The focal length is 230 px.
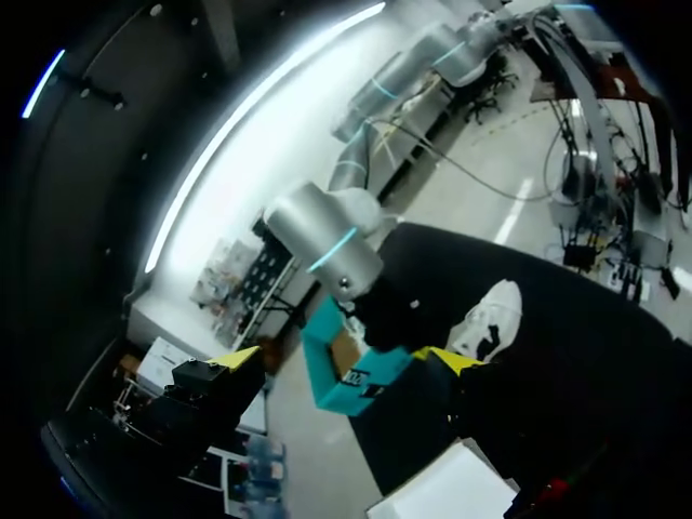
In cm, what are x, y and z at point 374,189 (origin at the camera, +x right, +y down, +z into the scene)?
(43.1, -115.2, 333.4)

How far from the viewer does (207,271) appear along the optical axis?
9.909 ft

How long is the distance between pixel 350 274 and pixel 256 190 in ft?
9.887

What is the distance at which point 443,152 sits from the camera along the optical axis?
268.6 centimetres

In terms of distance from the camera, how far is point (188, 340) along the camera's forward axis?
268.1 cm

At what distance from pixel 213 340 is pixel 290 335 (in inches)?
51.13

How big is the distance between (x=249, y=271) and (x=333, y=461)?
239.6cm

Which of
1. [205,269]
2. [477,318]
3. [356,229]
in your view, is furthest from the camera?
[205,269]

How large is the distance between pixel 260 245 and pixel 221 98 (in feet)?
7.152

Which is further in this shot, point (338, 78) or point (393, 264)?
point (338, 78)

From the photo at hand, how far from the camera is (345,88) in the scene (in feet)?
8.795

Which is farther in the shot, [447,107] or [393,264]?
[447,107]

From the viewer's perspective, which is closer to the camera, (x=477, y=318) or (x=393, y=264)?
(x=477, y=318)

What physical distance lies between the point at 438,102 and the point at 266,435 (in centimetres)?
592.8

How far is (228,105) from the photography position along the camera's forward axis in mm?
2131

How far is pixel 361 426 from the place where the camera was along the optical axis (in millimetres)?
572

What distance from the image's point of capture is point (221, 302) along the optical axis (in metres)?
3.196

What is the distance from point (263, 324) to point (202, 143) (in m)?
2.833

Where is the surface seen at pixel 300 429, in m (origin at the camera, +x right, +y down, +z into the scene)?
(-0.486, 1.725, 1.910)

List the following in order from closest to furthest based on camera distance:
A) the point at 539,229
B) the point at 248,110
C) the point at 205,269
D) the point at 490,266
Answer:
the point at 490,266 → the point at 539,229 → the point at 248,110 → the point at 205,269

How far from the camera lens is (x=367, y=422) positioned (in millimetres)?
571

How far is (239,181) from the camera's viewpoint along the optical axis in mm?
2764

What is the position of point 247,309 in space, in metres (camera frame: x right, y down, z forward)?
(-1.485, 0.665, 3.149)
